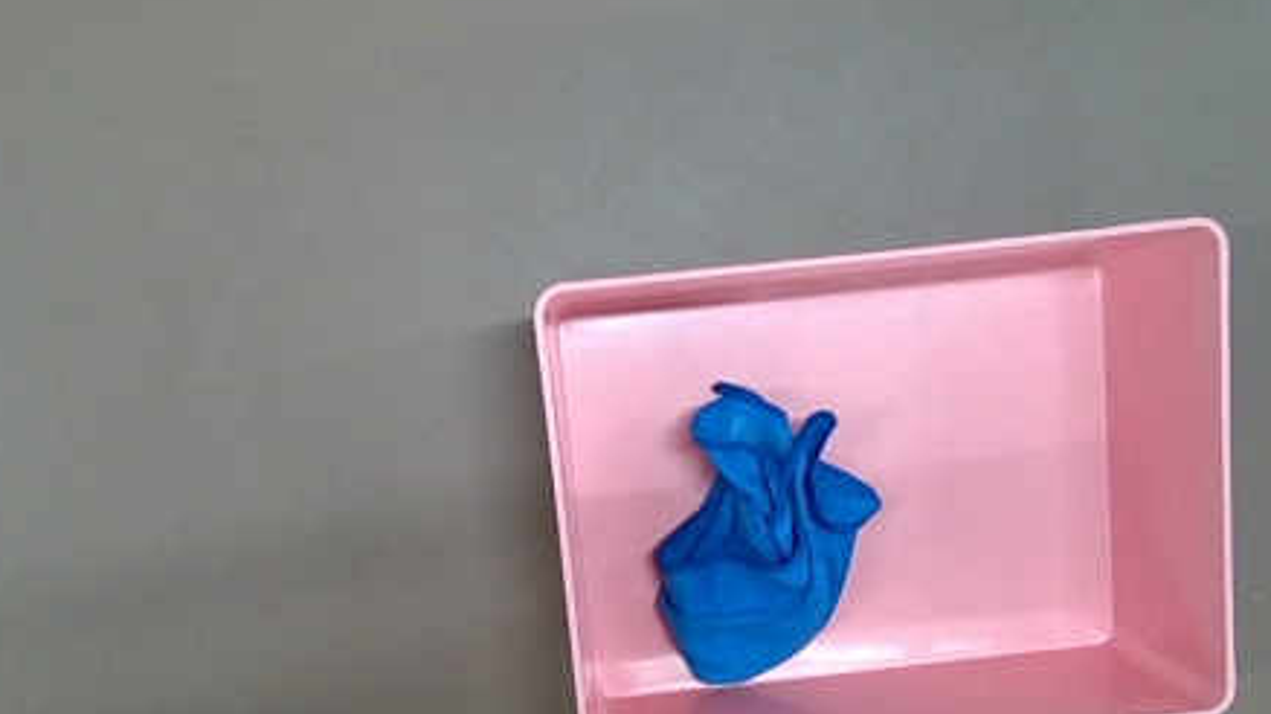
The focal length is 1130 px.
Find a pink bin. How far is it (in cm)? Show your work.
Position in the image: (1028, 393)
Edge pixels: (562, 536), (1226, 468)
Size in the image = sqrt((1226 - 562)^2 + (536 - 468)^2) = 667 px
Real size ≈ 33.7 cm
Distance = focal length * real size / size in the image = 1130 * 33.7 / 667 = 57.1 cm
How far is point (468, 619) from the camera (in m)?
0.636
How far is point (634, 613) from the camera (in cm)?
64.0
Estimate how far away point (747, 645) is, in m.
0.628
